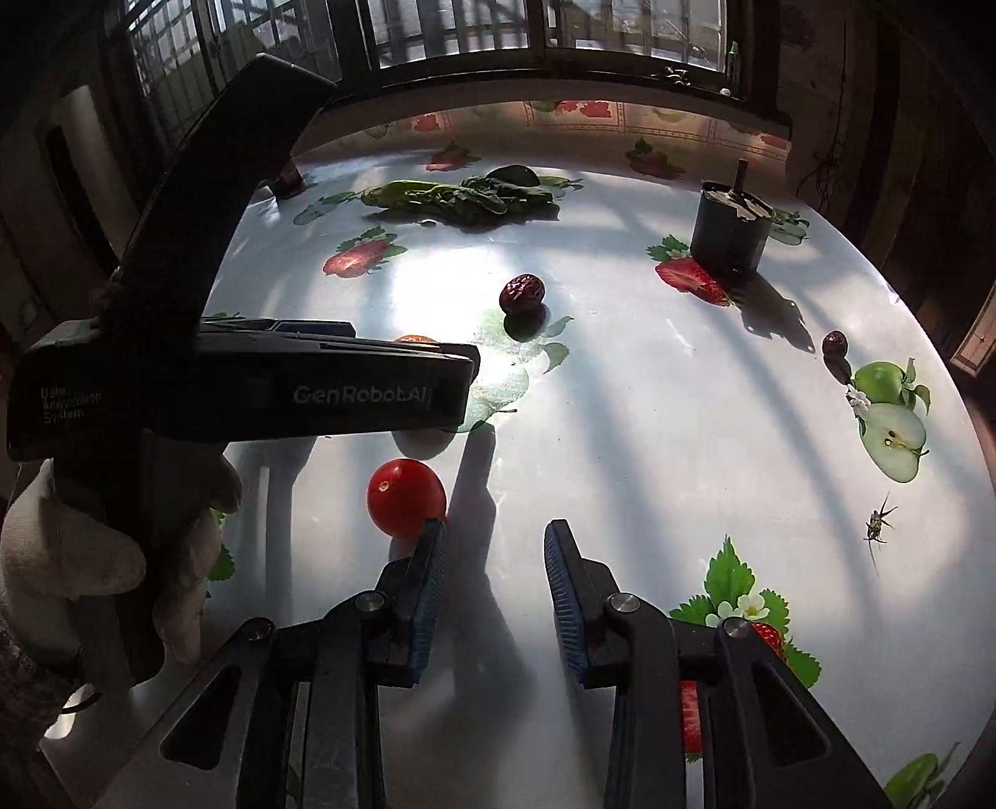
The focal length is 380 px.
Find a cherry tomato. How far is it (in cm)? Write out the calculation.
Position in the image: (405, 498)
Edge pixels: (374, 523), (436, 474)
Size in pixels = √((436 - 374)² + (523 - 474)²) = 79 px
Physical size ≈ 2.8 cm
Distance from the camera = focal length · physical size / size in pixels = 380 · 2.8 / 79 = 13.5 cm
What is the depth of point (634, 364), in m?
0.185
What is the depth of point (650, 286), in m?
0.222
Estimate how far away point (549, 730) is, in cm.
9.9
